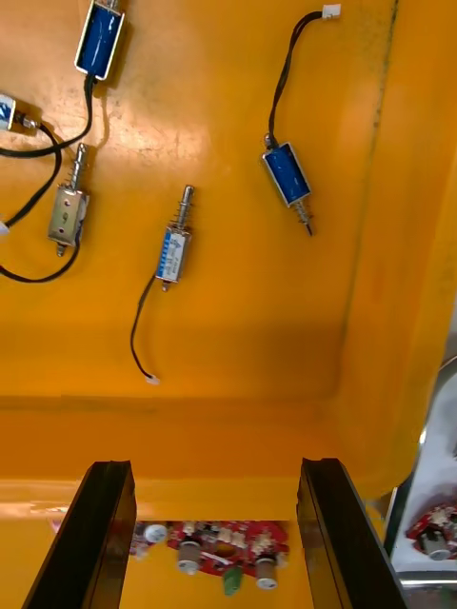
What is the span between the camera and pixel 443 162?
14.8 cm

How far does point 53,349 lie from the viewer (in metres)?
0.24

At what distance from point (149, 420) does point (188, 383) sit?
0.03 m

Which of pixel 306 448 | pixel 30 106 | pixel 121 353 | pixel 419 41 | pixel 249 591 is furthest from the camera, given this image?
pixel 249 591

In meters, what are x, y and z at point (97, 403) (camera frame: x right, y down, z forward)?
(-0.081, 0.072, 0.247)

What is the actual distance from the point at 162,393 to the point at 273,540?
15.0 cm

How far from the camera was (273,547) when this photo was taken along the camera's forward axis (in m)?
0.29

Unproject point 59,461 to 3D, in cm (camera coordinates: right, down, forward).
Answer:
(-8.8, 9.1, 20.2)

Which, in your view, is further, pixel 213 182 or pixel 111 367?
pixel 111 367

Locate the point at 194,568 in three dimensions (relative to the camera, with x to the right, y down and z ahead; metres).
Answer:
(-0.019, 0.205, 0.277)

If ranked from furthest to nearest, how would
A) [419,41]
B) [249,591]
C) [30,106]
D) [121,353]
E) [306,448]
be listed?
[249,591] > [121,353] > [306,448] > [30,106] > [419,41]

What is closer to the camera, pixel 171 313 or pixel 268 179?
pixel 268 179

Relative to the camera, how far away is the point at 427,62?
159 mm

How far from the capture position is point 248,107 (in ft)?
0.64

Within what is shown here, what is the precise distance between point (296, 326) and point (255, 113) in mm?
126

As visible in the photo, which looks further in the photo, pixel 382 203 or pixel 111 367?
pixel 111 367

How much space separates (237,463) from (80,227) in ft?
0.51

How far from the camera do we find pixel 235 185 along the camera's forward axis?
0.21 metres

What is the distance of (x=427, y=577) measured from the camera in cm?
32.0

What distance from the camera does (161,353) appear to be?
0.24 metres

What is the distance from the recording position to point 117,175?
0.20 meters

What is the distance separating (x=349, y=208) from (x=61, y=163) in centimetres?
16.0

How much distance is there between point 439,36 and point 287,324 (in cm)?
15.8
